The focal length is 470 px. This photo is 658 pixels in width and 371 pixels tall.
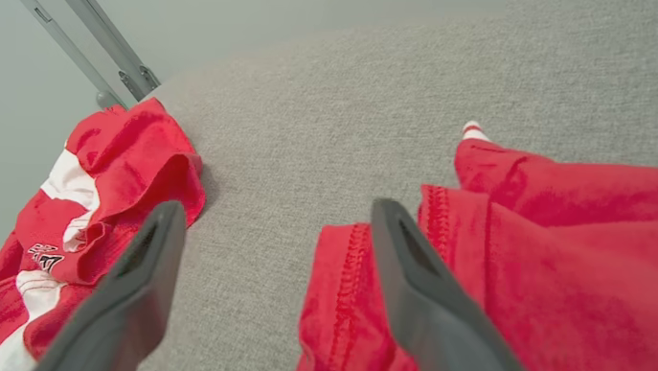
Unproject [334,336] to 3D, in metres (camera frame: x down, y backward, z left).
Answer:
(0.043, -0.139, -0.001)

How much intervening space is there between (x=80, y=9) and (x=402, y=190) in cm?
105.2

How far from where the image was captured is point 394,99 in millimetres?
297

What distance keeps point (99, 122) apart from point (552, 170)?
0.39m

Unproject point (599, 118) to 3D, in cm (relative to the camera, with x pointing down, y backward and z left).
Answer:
(-2.9, -22.1, -11.5)

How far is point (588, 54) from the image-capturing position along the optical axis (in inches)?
10.05

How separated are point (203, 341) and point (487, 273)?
0.14 meters

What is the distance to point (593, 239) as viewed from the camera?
0.14 metres

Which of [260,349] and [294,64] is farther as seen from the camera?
[294,64]

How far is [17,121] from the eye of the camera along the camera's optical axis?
911mm

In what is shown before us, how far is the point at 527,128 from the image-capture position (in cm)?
23.3

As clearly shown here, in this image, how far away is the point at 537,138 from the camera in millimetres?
226

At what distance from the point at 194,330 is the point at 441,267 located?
0.17 meters

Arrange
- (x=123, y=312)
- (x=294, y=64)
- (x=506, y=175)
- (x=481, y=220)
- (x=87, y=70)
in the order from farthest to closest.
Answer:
(x=87, y=70), (x=294, y=64), (x=506, y=175), (x=481, y=220), (x=123, y=312)

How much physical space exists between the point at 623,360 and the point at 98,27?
1.18 metres

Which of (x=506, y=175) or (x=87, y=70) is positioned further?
(x=87, y=70)

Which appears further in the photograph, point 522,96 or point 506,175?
point 522,96

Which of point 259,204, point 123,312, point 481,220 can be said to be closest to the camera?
point 123,312

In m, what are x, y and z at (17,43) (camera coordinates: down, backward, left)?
(-0.298, -0.900, 0.649)

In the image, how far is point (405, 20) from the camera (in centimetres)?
39.3

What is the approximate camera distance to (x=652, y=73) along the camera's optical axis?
0.23 m

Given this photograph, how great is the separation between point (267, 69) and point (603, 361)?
1.204ft

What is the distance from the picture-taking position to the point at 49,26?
947 millimetres
